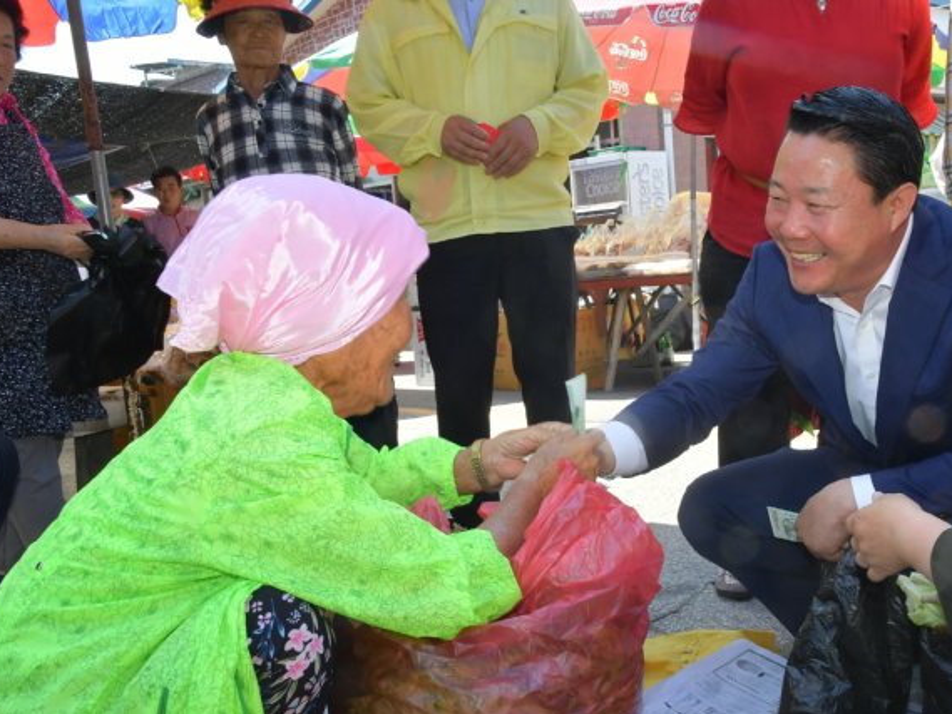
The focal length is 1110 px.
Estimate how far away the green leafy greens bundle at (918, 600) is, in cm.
207.4
